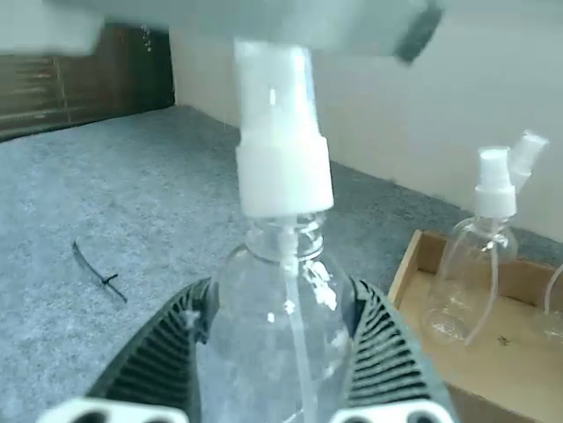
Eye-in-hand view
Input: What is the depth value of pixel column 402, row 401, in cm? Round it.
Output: around 8 cm
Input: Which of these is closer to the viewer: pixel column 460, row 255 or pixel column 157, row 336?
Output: pixel column 157, row 336
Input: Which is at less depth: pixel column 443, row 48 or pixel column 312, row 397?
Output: pixel column 312, row 397
